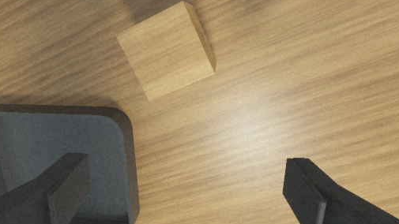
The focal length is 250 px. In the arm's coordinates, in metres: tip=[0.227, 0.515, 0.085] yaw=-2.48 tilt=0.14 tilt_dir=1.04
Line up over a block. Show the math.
Block: pixel (168, 50)
Spot straight below the gripper: (205, 94)
Error right in the picture ~ -0.025 m
Error up in the picture ~ 0.048 m
Picture right, in the arm's axes = (cos(yaw), sin(yaw)) = (cos(-2.48), sin(-2.48)) = (-0.789, -0.614)
Picture up, in the arm's axes = (-sin(yaw), cos(yaw)) = (0.614, -0.789)
Move = error right * picture right + error up * picture up = -0.025 * (-0.789, -0.614) + 0.048 * (0.614, -0.789) = (0.049, -0.023) m
New position = tip + move = (0.227, 0.515) + (0.049, -0.023) = (0.276, 0.492) m
Length of the move = sqrt(0.049**2 + (-0.023)**2) = 0.054 m
Lined up to begin with (within 0.02 m)? 0.054 >= 0.02, so no
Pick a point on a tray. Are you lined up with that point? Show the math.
Tray: pixel (45, 141)
Spot straight below the gripper: (205, 94)
Error right in the picture ~ -0.179 m
Error up in the picture ~ -0.066 m
Picture right, in the arm's axes = (cos(yaw), sin(yaw)) = (cos(-2.48), sin(-2.48)) = (-0.789, -0.614)
Picture up, in the arm's axes = (-sin(yaw), cos(yaw)) = (0.614, -0.789)
Move = error right * picture right + error up * picture up = -0.179 * (-0.789, -0.614) + (-0.066) * (0.614, -0.789) = (0.101, 0.162) m
New position = tip + move = (0.227, 0.515) + (0.101, 0.162) = (0.328, 0.677) m
Length of the move = sqrt(0.101**2 + 0.162**2) = 0.191 m
Lined up (within 0.02 m)? 0.191 >= 0.02, so no
